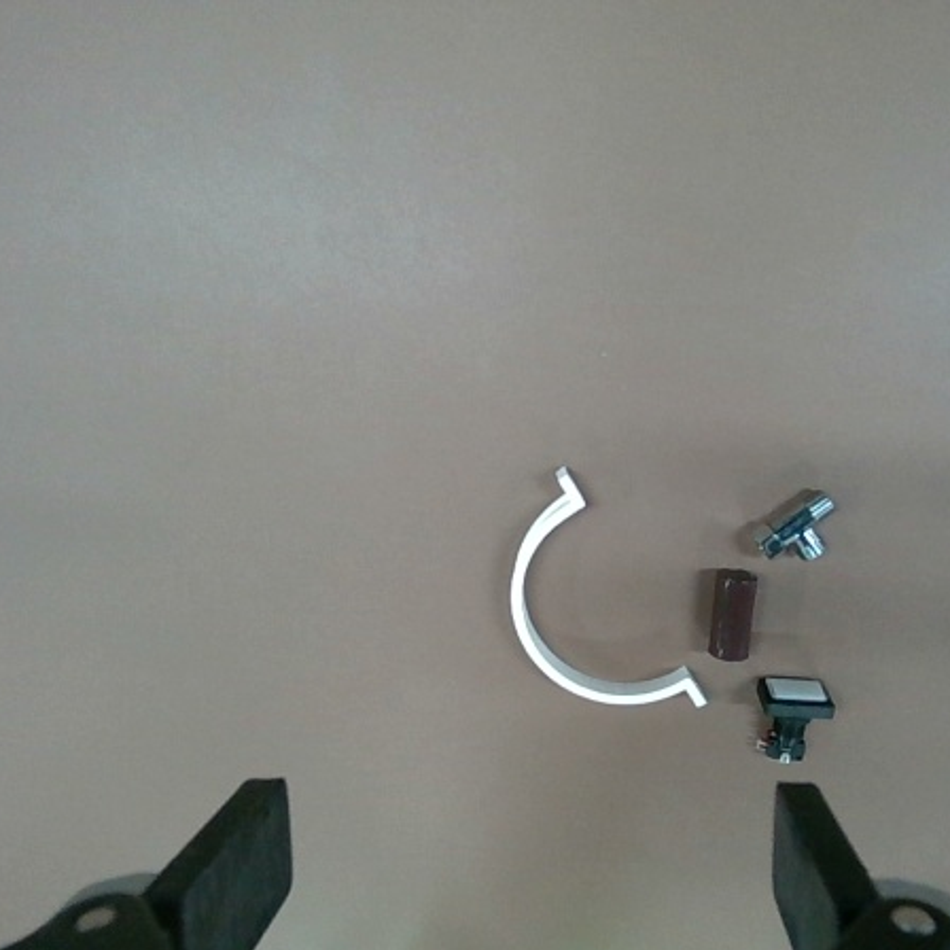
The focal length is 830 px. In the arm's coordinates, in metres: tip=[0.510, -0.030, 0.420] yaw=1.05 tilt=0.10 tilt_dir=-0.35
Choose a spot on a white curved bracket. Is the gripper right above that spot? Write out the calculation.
White curved bracket: pixel (569, 503)
Going straight down, the gripper lands at: (558, 496)
Error right in the picture ≈ 0.007 m
Error up in the picture ≈ -0.005 m
Picture right, in the arm's axes = (cos(yaw), sin(yaw)) = (cos(1.05), sin(1.05)) = (0.498, 0.867)
Picture up, in the arm's axes = (-sin(yaw), cos(yaw)) = (-0.867, 0.498)
Move = error right × picture right + error up × picture up = 0.007 × (0.498, 0.867) + (-0.005) × (-0.867, 0.498) = (0.008, 0.004) m
New position = tip + move = (0.510, -0.030) + (0.008, 0.004) = (0.518, -0.026) m
Distance to move = √(0.008² + 0.004²) = 0.009 m
Lined up (within 0.02 m)? 0.009 < 0.02, so yes
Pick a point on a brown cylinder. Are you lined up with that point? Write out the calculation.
Brown cylinder: pixel (734, 584)
Going straight down, the gripper lands at: (558, 496)
Error right in the picture ≈ 0.122 m
Error up in the picture ≈ -0.065 m
Picture right, in the arm's axes = (cos(yaw), sin(yaw)) = (cos(1.05), sin(1.05)) = (0.498, 0.867)
Picture up, in the arm's axes = (-sin(yaw), cos(yaw)) = (-0.867, 0.498)
Move = error right × picture right + error up × picture up = 0.122 × (0.498, 0.867) + (-0.065) × (-0.867, 0.498) = (0.117, 0.073) m
New position = tip + move = (0.510, -0.030) + (0.117, 0.073) = (0.627, 0.043) m
Distance to move = √(0.117² + 0.073²) = 0.138 m
Lined up (within 0.02 m)? 0.138 ≥ 0.02, so no
